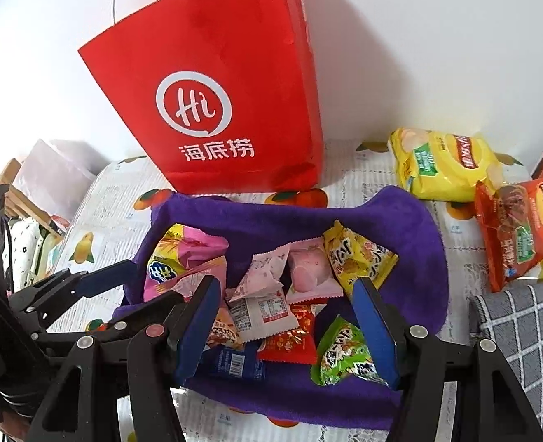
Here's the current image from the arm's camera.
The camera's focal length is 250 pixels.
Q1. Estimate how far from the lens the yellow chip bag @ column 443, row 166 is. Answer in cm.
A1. 25.1 centimeters

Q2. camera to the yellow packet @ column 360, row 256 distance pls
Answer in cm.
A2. 21.6 centimeters

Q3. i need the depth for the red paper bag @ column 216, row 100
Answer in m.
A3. 0.218 meters

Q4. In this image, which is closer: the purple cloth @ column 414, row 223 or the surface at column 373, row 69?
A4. the purple cloth @ column 414, row 223

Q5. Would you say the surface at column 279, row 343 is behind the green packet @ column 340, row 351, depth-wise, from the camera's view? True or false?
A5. true

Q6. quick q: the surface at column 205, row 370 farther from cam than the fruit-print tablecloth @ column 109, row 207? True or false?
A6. false

